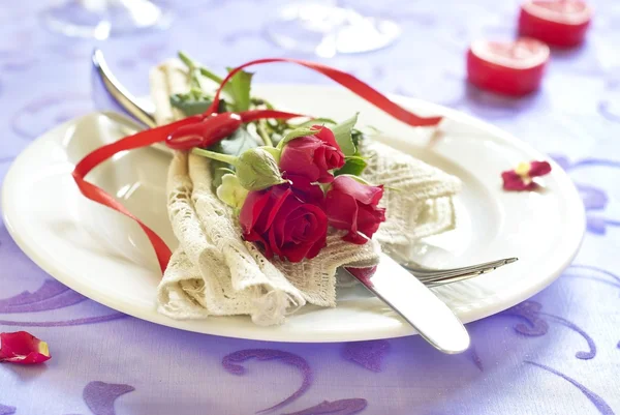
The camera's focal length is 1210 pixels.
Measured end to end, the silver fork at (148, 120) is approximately 20.4 centimeters.
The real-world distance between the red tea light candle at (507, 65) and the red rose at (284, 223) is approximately 28.5 centimeters.
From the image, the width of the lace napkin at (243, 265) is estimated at 10.7 centimeters.
